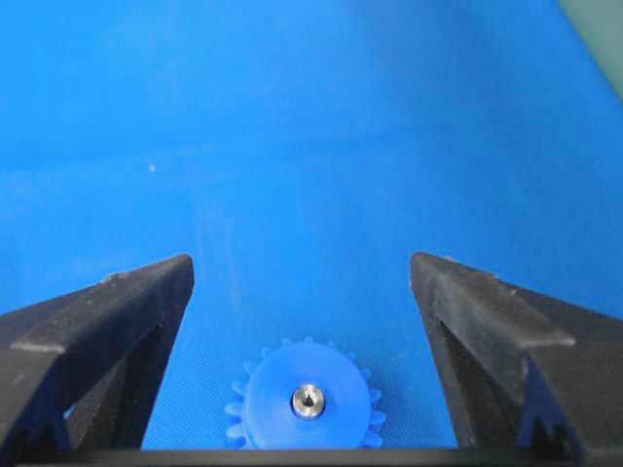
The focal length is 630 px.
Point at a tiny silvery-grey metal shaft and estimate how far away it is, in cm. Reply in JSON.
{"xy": [309, 399], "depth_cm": 23.8}
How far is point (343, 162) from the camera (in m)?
0.354
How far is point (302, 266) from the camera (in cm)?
31.8
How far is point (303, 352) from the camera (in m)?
0.249
